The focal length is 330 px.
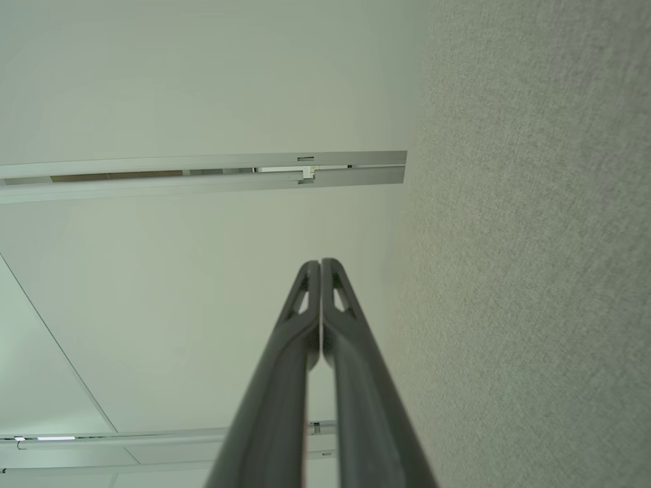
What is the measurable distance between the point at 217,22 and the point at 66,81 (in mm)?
322

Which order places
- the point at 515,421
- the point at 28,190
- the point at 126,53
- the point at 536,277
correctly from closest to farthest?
the point at 536,277 < the point at 515,421 < the point at 126,53 < the point at 28,190

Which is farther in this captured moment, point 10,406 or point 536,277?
point 10,406

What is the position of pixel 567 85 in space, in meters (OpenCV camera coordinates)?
(0.116, -0.076, 0.161)

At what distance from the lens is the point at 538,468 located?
0.19 meters

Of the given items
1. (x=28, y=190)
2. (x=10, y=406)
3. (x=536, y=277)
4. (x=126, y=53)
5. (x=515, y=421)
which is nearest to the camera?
(x=536, y=277)

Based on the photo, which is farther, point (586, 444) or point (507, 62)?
point (507, 62)

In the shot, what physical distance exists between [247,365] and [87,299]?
493 millimetres

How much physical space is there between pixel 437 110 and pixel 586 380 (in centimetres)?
24.2

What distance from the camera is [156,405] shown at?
1.14 metres

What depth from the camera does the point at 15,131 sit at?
0.65 m

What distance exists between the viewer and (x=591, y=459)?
0.16 metres

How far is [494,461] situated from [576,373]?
0.11 m

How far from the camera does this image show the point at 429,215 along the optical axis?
1.080 ft

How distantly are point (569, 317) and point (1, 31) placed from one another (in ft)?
3.03

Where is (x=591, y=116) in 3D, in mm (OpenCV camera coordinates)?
(118, -57, 150)

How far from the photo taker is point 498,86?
0.702 feet

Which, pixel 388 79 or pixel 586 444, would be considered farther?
pixel 388 79

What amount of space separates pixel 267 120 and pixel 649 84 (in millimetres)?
624

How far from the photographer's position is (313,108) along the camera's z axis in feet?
2.17

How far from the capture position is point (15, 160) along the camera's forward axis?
67.5 cm

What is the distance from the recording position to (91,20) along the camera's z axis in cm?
55.9

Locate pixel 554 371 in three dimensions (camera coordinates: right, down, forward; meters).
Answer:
(0.121, 0.067, 0.179)
